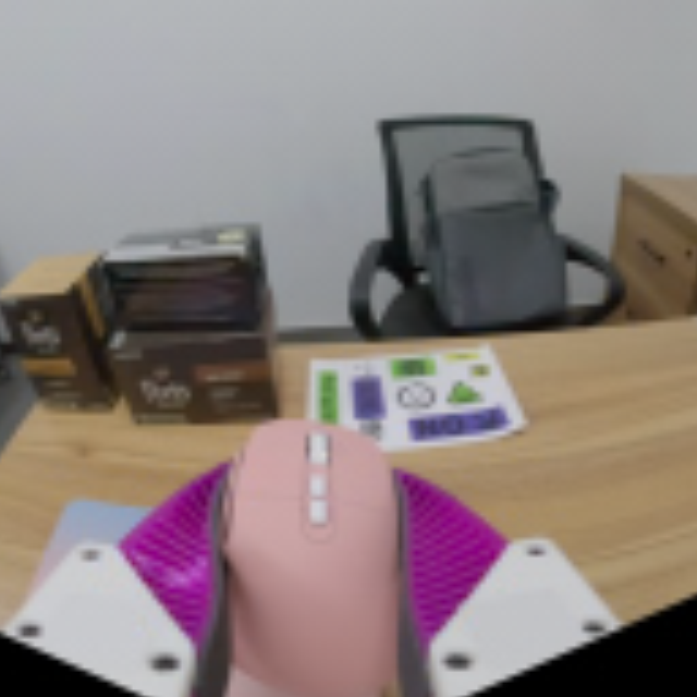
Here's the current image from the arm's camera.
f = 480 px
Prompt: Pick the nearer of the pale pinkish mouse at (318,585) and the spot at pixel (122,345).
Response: the pale pinkish mouse at (318,585)

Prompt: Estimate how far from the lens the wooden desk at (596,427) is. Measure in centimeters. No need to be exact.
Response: 41 cm

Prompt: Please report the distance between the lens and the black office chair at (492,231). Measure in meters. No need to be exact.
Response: 1.02 m

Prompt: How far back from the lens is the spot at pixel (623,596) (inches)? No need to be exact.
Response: 10 in

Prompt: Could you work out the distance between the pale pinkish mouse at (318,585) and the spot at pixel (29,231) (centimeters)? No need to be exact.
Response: 201 cm

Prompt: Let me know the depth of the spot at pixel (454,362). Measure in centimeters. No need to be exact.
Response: 51 cm

